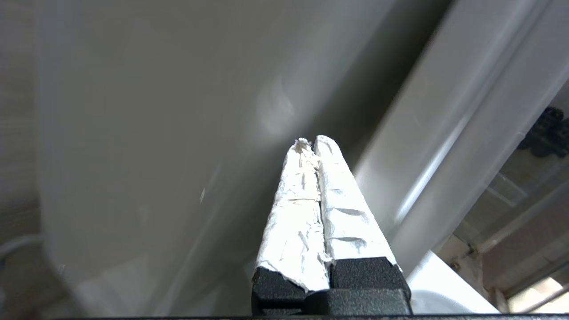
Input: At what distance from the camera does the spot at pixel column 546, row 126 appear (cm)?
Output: 112.0 cm.
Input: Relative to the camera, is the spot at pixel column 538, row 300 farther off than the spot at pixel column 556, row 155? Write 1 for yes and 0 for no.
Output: 0
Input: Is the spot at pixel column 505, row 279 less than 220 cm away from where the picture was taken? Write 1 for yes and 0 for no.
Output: 1
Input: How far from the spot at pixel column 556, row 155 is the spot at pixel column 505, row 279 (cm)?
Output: 53.7 cm.
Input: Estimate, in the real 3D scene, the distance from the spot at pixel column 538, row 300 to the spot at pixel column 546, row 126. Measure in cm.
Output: 65.2 cm.
